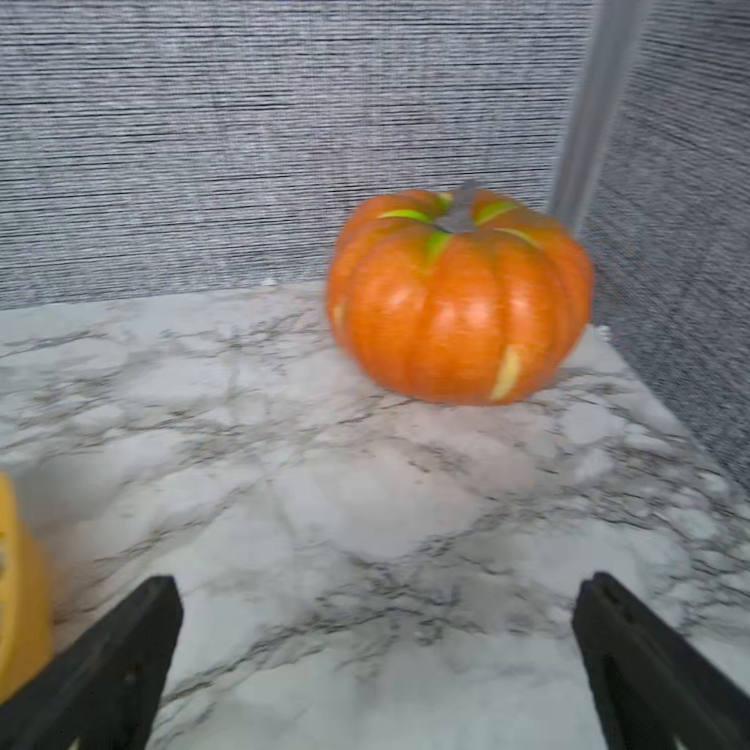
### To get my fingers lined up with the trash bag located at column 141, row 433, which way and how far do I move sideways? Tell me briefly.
No trash bag in view, so I can't say.

